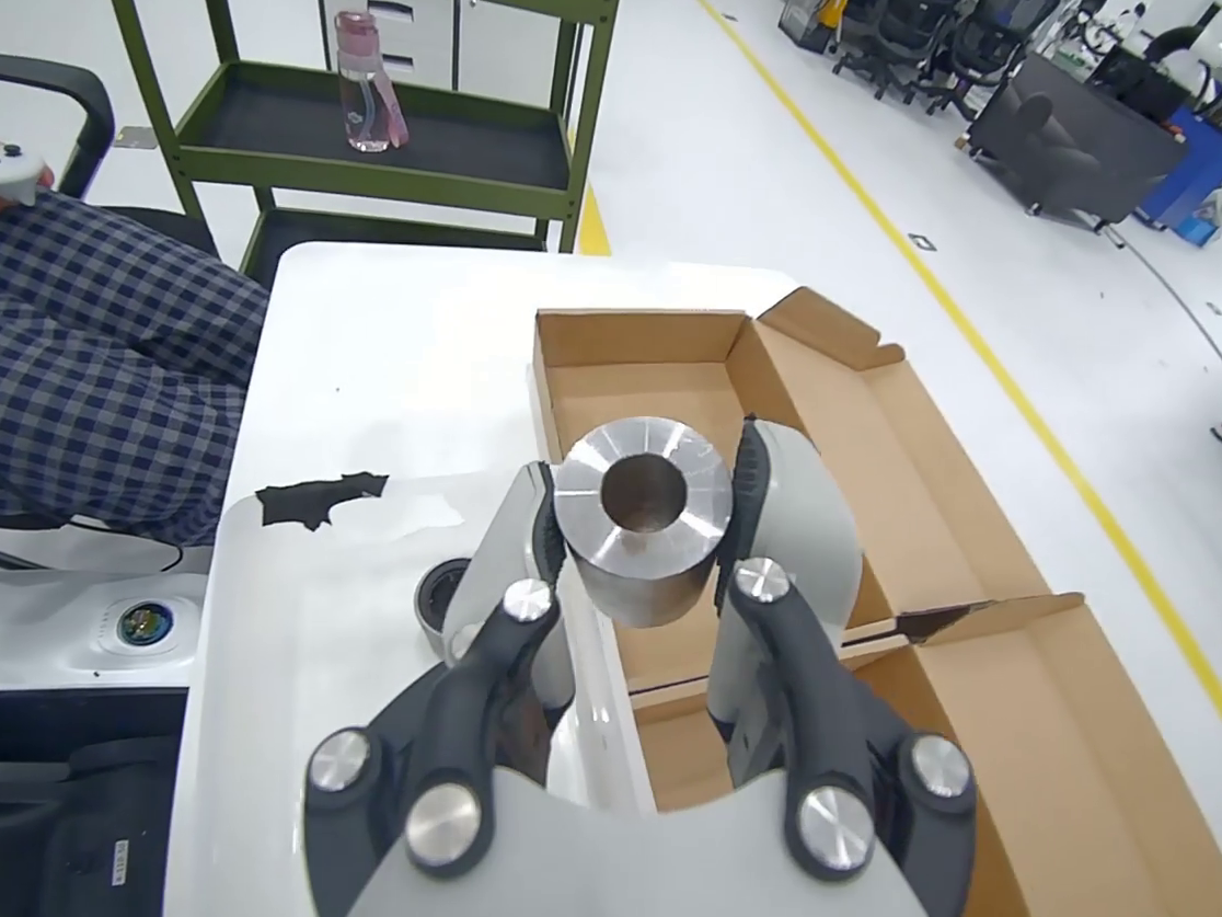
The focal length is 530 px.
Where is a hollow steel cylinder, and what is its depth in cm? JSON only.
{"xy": [645, 566], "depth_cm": 10.6}
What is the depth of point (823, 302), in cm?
53.3
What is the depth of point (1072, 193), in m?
2.665
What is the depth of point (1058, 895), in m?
0.302
